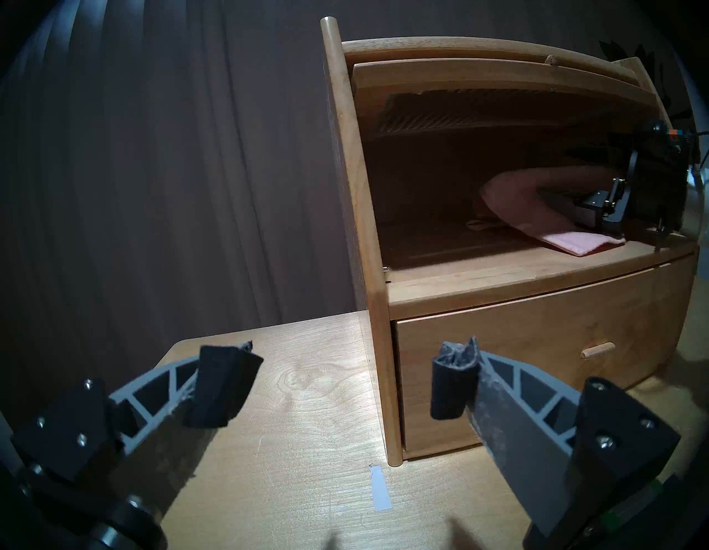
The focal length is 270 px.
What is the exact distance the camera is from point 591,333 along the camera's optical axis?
208mm

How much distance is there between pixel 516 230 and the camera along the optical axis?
326 mm

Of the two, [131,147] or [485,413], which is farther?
[131,147]

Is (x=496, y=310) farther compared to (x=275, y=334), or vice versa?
(x=275, y=334)

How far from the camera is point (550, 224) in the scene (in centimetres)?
28.4

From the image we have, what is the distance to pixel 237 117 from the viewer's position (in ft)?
3.051

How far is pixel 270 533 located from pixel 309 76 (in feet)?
3.926

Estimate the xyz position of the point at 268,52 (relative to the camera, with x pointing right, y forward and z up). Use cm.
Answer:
(-30.4, 87.9, 81.7)

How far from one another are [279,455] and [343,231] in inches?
34.77

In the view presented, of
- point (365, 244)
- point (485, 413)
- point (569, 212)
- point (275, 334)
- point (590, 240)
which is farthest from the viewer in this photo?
point (275, 334)

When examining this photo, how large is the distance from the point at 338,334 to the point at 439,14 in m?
1.264

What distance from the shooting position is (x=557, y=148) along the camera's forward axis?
1.387 feet

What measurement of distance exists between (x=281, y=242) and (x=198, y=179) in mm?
392

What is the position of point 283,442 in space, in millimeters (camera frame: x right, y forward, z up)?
(-75, 282, -188)

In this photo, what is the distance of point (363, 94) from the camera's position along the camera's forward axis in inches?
8.16

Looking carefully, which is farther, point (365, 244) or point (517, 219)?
point (517, 219)

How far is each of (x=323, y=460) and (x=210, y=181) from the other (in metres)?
1.023

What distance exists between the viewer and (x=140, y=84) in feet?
2.761

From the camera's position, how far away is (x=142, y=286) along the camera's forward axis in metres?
1.052

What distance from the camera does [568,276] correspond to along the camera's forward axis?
19.2 centimetres

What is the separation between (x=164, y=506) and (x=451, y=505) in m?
0.231

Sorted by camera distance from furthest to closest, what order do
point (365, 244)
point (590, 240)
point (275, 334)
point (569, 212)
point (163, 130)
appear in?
point (163, 130) → point (275, 334) → point (569, 212) → point (590, 240) → point (365, 244)

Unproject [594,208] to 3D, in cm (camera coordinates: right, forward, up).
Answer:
(25.4, 24.2, 6.8)
